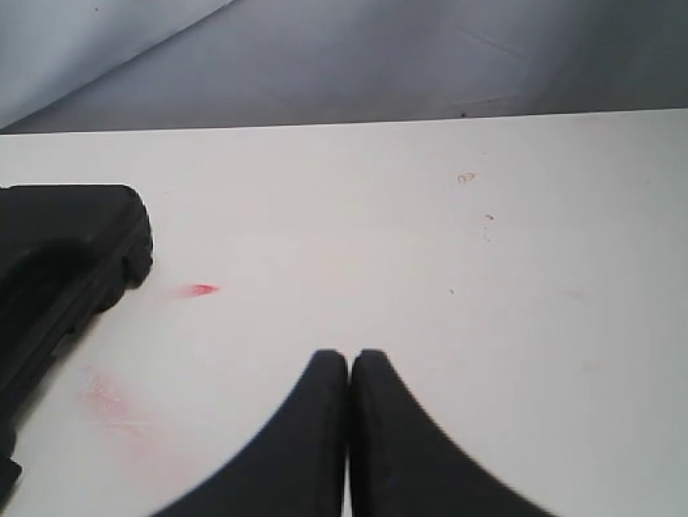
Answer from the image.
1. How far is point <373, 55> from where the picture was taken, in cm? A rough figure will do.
Roughly 93cm from the viewpoint.
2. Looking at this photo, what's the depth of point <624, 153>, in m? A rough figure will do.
Estimated at 0.59m.
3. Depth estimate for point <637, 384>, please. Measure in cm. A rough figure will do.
About 36cm from the camera.
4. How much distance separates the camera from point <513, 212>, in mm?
I'd say 515mm.
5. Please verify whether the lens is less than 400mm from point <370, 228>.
No
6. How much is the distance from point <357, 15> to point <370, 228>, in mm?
Somewhere around 504mm.
